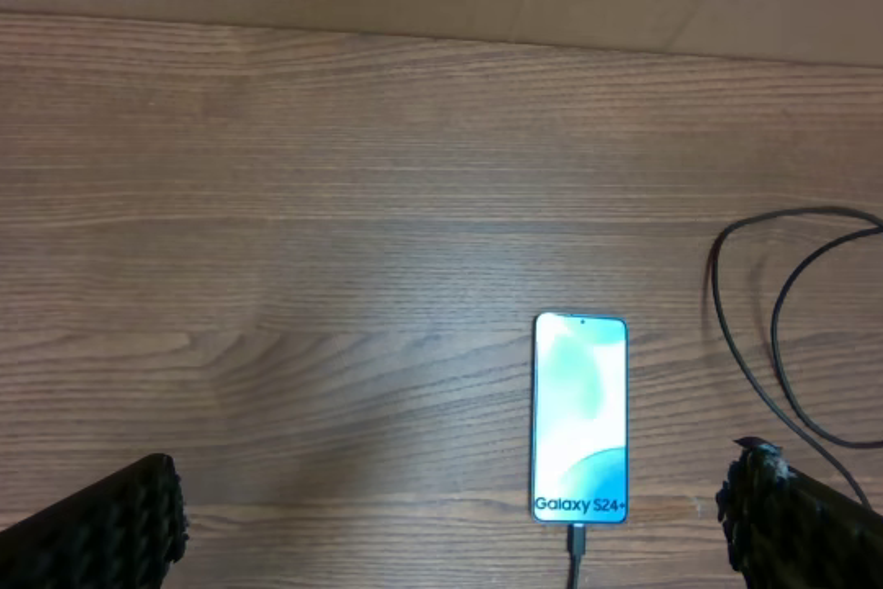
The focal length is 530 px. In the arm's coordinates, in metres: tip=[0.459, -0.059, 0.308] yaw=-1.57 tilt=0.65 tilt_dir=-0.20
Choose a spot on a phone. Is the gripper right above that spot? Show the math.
Phone: pixel (579, 422)
Going straight down, the gripper lands at: (375, 413)
Gap right in the image ≈ 0.157 m
Gap up in the image ≈ -0.006 m
Image right, in the arm's axes = (cos(yaw), sin(yaw)) = (cos(-1.57), sin(-1.57)) = (0.001, -1.000)
Image up, in the arm's axes = (-sin(yaw), cos(yaw)) = (1.000, 0.001)
Move = gap right × image right + gap up × image up = 0.157 × (0.001, -1.000) + (-0.006) × (1.000, 0.001) = (-0.006, -0.157) m
Target = tip + move = (0.459, -0.059) + (-0.006, -0.157) = (0.453, -0.216) m
Distance to move = √((-0.006)² + (-0.157)²) = 0.157 m
Lined up (within 0.02 m)? 0.157 ≥ 0.02, so no
